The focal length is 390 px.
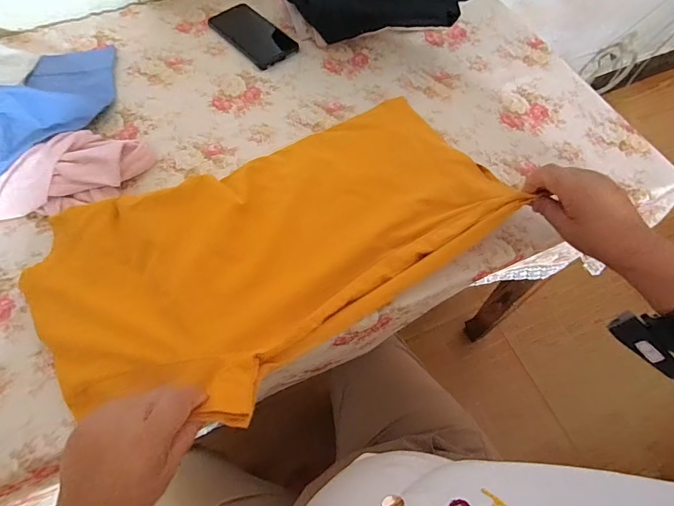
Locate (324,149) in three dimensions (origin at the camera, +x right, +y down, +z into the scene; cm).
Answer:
(-1.7, -13.9, 52.7)

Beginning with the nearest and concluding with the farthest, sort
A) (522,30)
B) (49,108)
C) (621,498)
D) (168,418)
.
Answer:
(621,498) < (168,418) < (49,108) < (522,30)

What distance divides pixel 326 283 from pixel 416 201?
15.3 centimetres

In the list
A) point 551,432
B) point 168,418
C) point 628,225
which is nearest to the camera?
point 168,418

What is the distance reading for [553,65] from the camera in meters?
0.625

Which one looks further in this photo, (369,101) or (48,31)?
(48,31)

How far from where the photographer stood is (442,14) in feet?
2.078

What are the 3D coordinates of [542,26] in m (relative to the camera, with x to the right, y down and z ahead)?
(0.679, -0.748, 1.265)

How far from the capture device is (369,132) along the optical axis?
21.21 inches

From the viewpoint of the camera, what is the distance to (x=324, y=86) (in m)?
0.606

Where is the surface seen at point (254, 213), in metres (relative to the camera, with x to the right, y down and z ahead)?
(-0.100, -0.048, 0.478)

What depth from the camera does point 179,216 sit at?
1.526 feet

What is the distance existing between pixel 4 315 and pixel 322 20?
566mm

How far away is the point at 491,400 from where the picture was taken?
46.77 inches

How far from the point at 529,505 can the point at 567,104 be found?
1.871ft

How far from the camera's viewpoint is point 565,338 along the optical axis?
1196mm

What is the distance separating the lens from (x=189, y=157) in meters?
0.542

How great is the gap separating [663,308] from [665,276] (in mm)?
32

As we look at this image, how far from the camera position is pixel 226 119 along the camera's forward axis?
22.53 inches

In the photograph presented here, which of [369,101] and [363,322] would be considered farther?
[369,101]

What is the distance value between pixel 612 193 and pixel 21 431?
2.073 ft

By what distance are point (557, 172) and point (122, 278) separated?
478 mm

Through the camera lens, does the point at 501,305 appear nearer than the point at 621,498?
No
